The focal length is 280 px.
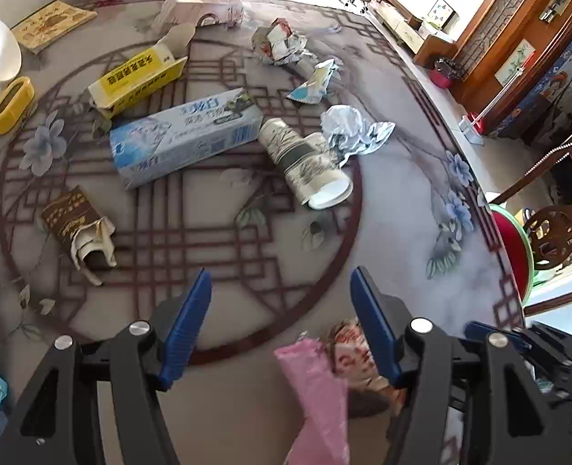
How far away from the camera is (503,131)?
189.4 cm

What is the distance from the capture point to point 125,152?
0.670ft

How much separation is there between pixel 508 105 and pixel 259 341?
2.526 meters

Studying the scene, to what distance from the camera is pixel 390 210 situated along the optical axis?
300 millimetres

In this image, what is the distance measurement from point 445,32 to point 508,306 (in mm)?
2973

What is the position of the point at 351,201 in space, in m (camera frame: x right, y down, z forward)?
(0.069, -0.032, 0.289)

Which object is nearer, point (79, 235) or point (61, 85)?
point (79, 235)

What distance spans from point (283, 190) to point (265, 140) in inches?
2.04

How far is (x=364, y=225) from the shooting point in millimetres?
283

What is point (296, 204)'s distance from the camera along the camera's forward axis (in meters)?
0.271

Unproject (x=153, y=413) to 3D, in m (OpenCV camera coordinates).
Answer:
(-0.031, 0.044, 0.051)

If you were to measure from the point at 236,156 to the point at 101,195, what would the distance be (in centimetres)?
14.4

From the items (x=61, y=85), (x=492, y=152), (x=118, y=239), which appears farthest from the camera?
(x=492, y=152)

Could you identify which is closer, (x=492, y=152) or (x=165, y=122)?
(x=165, y=122)

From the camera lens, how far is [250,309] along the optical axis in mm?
223

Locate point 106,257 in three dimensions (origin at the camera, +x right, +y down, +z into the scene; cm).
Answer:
(-15.4, 2.5, 20.4)

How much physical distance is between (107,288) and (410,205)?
32.9cm

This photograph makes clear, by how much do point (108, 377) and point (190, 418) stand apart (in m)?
0.151

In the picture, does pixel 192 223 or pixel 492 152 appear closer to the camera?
pixel 192 223

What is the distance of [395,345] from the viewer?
0.076 metres

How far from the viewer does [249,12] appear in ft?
1.350

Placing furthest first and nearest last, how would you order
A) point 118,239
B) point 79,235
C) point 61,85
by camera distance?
point 61,85 → point 118,239 → point 79,235

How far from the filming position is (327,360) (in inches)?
6.91
